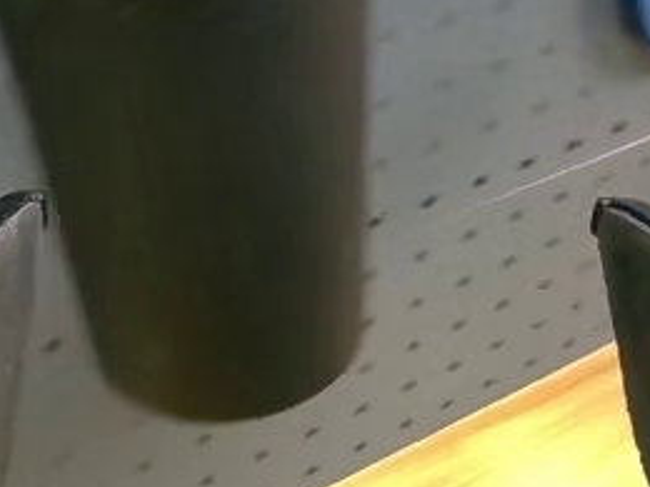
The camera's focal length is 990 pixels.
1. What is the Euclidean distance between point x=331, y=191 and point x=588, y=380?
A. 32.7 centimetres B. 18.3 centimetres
A
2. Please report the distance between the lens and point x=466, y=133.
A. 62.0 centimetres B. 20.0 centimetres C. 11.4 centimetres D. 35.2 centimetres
D
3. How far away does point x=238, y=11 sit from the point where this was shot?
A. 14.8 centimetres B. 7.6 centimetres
A
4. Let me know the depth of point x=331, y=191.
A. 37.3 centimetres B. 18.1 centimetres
B
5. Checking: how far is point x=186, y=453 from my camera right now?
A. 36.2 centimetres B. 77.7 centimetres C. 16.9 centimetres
A
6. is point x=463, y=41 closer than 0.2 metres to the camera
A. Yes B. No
B
